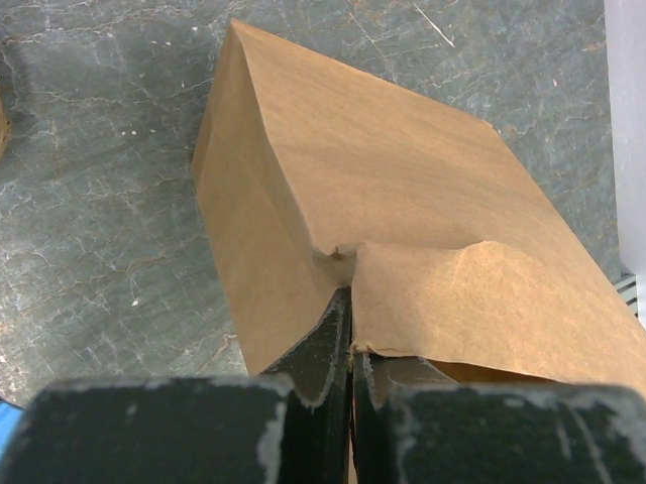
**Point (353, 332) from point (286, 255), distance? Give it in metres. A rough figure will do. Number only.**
0.08

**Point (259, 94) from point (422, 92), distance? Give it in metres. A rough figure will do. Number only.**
0.31

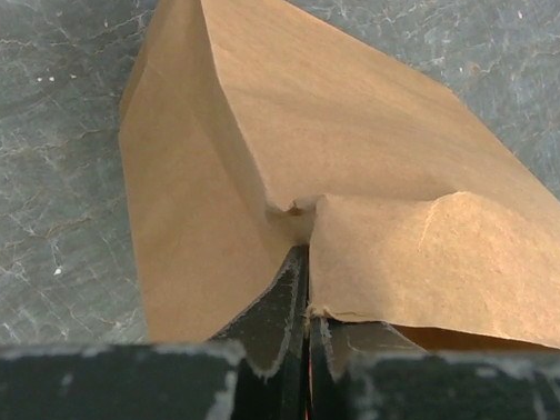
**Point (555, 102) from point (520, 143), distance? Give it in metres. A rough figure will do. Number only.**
0.10

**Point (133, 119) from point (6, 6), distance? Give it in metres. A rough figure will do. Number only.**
0.11

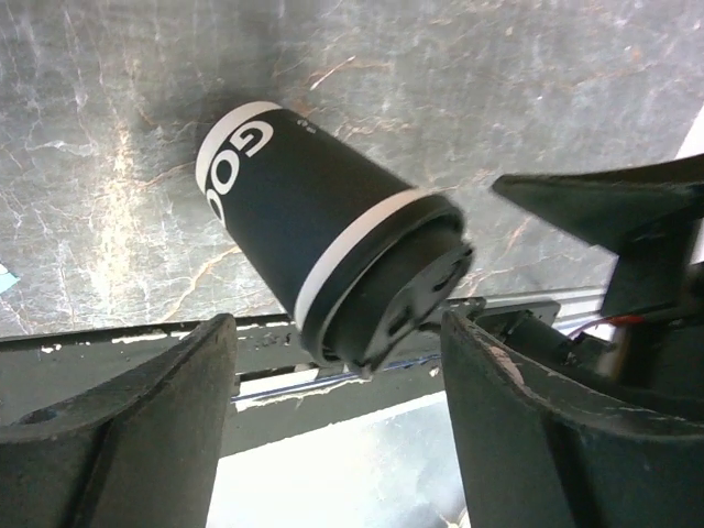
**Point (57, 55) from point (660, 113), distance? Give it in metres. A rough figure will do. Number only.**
0.63

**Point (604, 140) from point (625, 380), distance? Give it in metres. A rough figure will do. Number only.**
0.38

